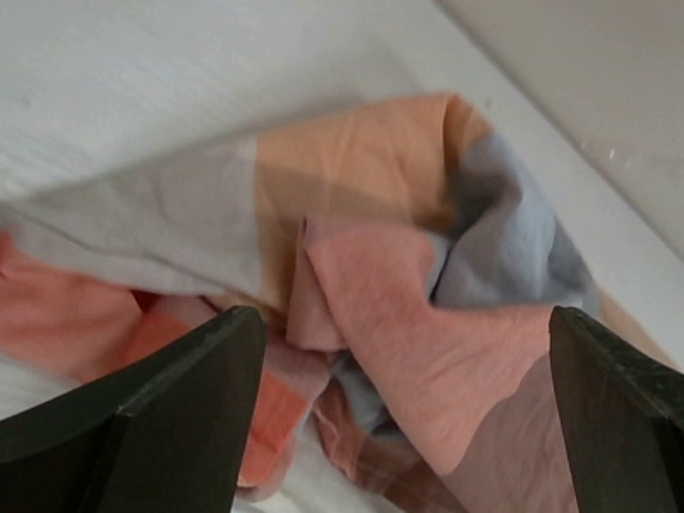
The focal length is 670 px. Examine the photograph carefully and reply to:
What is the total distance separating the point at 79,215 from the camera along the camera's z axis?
20.0cm

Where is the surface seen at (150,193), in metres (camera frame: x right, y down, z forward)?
(-0.059, -0.020, 0.218)

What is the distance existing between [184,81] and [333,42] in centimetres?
7.5

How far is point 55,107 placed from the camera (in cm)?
21.6

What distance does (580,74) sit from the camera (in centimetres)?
35.3

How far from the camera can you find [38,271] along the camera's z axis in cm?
19.3

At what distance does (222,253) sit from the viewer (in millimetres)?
221

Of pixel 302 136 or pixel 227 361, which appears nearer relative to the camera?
pixel 227 361

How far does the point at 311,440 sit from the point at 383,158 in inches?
4.44

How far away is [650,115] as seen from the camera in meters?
0.37

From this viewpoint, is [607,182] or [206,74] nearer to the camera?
[206,74]

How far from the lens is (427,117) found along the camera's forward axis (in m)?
0.28

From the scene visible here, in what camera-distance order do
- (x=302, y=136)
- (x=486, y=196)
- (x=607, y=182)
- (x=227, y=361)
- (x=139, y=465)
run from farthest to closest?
(x=607, y=182) → (x=486, y=196) → (x=302, y=136) → (x=227, y=361) → (x=139, y=465)

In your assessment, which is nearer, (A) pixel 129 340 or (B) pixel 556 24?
(A) pixel 129 340

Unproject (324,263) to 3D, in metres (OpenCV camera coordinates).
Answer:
(-0.005, 0.002, 0.219)

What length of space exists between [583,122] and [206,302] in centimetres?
27.7

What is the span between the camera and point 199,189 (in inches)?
8.78

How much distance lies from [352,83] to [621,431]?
0.760 feet

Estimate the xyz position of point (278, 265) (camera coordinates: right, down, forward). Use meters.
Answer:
(-0.021, 0.003, 0.231)

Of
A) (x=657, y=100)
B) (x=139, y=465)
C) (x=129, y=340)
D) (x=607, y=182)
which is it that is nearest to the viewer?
(x=139, y=465)

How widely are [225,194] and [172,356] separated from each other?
0.12 m

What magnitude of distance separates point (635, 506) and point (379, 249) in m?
0.15

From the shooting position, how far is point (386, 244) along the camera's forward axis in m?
0.23
